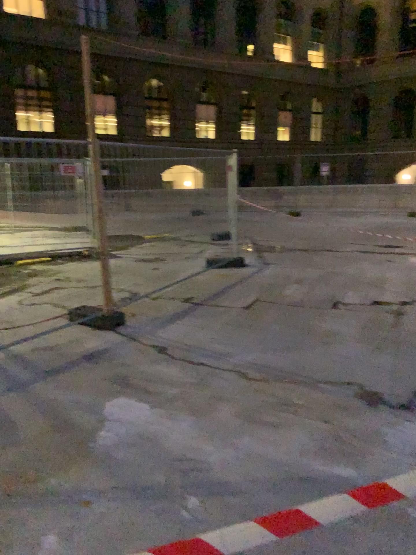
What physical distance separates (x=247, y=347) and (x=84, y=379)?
1510 millimetres

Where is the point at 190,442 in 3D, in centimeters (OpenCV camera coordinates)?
(-10, 104, 281)

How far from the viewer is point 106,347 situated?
4367 millimetres

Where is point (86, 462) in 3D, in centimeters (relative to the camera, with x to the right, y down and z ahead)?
(-69, 109, 265)

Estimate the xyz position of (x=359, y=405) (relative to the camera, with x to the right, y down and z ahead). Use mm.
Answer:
(1055, 926, 3182)

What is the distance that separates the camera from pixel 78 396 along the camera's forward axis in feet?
11.3

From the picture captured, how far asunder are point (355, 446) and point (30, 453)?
75.9 inches

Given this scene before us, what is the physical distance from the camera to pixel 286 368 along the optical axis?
12.6 feet

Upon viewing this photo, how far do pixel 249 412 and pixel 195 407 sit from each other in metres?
0.38

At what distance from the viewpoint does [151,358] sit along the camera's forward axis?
413 cm

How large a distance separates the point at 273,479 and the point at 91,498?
0.95 metres

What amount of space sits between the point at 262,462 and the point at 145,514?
723mm

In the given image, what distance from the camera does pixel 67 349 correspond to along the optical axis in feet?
14.2

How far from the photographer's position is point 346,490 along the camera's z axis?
234 cm

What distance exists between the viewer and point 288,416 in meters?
3.09

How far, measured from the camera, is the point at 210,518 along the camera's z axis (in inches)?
86.0

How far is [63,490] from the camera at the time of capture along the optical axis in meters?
2.41
